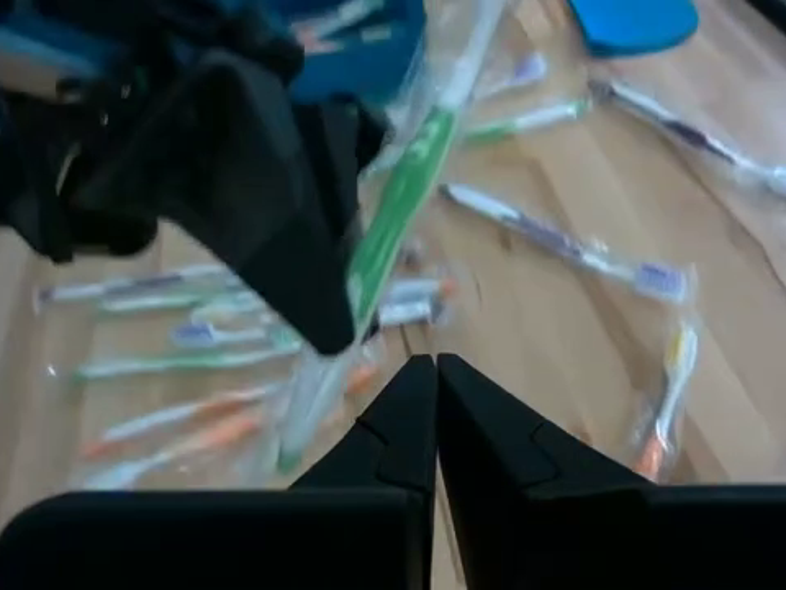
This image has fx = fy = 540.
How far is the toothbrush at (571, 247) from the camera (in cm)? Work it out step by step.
Physical size ≈ 17.2 cm
Edge pixels: (449, 199), (689, 293)
Size in pixels = sqrt((689 - 449)^2 + (293 - 199)^2) = 258 px
Distance = focal length * physical size / size in pixels = 540 * 17.2 / 258 = 36.0 cm
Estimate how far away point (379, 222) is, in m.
0.145
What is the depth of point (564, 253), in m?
0.356
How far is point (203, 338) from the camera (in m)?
0.365
